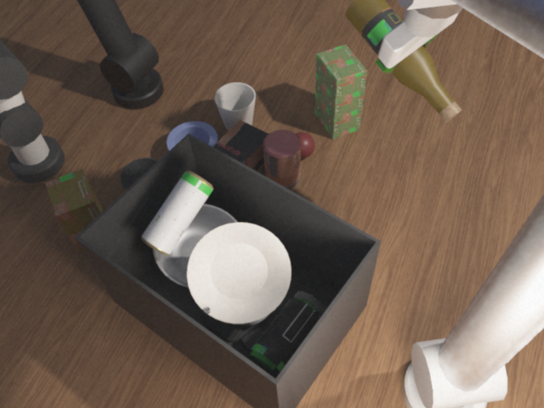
Measured from the camera, pixel column 523, row 258 is 492 millimetres away.
Measured from the camera, the closer of the bottle at column 412, row 67 and the cup at column 234, row 101 is the bottle.
Along the camera's viewing axis, the plate at column 238, row 273 is 888 millimetres out.
Comparing how far the can at column 282, row 157 and pixel column 346, row 379 are from the camera, the farther is the can at column 282, row 157.
For pixel column 268, row 265 versus pixel column 377, row 136, closer to the camera is pixel column 268, row 265.
Depth-wise, of pixel column 134, row 31 and pixel column 135, row 226, the nearer is pixel column 135, row 226.
